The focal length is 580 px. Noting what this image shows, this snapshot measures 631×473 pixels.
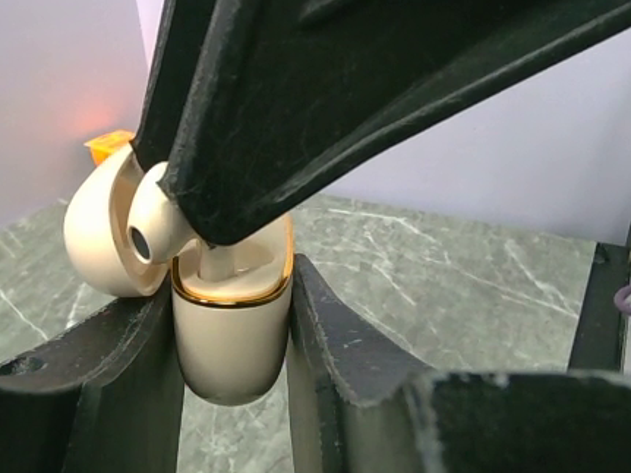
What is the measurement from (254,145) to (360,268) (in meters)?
0.552

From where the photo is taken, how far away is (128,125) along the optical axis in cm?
92.0

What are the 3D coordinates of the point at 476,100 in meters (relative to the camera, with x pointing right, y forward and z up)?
(0.025, 0.090, 0.021)

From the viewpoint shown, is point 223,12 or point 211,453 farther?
point 211,453

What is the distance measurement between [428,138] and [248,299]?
67.7 cm

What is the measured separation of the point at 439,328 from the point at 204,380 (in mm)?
460

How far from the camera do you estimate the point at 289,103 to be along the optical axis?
0.084m

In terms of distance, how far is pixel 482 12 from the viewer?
90mm

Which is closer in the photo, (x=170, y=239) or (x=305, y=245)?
(x=170, y=239)

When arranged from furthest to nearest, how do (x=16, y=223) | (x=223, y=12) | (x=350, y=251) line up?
(x=16, y=223) > (x=350, y=251) > (x=223, y=12)

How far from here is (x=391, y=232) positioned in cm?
70.1

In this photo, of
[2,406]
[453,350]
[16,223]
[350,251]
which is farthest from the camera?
[16,223]

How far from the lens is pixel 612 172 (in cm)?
66.2

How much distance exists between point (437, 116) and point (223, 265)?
0.044 metres

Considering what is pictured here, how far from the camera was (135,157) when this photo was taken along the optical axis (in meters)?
0.107

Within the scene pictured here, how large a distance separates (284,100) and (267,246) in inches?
1.31

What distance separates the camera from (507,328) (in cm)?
53.8

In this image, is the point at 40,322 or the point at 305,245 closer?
the point at 40,322

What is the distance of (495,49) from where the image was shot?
91mm

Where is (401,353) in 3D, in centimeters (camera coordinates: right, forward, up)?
(1.2, 8.7, -1.7)

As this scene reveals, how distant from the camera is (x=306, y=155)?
0.293 feet

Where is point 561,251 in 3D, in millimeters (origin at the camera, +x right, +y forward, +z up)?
(264, 645, -15)

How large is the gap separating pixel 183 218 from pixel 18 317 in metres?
0.579
